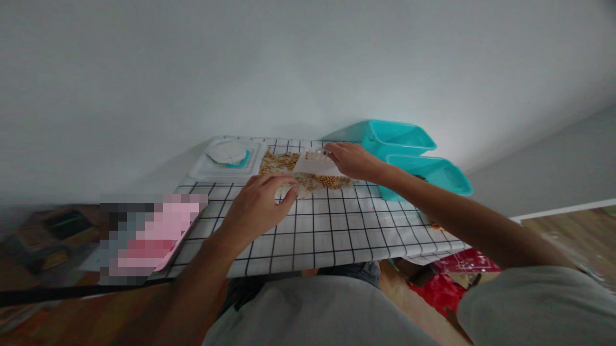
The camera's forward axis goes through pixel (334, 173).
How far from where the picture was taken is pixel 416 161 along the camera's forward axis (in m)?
0.44

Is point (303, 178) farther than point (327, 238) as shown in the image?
Yes

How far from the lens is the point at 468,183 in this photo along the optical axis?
0.35 m

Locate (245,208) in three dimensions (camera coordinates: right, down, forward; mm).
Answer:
(-118, 62, 203)

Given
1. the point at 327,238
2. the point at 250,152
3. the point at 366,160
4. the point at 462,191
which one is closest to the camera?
the point at 366,160

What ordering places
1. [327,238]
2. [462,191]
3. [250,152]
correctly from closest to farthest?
[327,238]
[462,191]
[250,152]

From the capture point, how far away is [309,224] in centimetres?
32.5

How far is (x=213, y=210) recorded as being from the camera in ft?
1.02

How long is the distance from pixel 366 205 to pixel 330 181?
121mm

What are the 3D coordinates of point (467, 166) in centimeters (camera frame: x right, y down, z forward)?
(69.1, -5.1, 78.5)

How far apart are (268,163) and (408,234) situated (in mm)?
406

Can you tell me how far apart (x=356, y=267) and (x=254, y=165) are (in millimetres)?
480

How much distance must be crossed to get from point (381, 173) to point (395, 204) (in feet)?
0.66

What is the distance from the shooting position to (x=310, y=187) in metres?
0.38

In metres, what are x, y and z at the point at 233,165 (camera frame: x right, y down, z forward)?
(-0.255, -0.031, 0.388)

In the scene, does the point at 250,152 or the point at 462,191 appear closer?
the point at 462,191

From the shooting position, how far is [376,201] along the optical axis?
39.1cm

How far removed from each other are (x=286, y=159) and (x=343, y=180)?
0.561 ft

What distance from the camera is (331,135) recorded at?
51.7cm

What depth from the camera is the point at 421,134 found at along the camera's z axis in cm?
46.2

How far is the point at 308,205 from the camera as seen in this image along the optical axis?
0.36m

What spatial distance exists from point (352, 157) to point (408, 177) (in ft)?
0.32
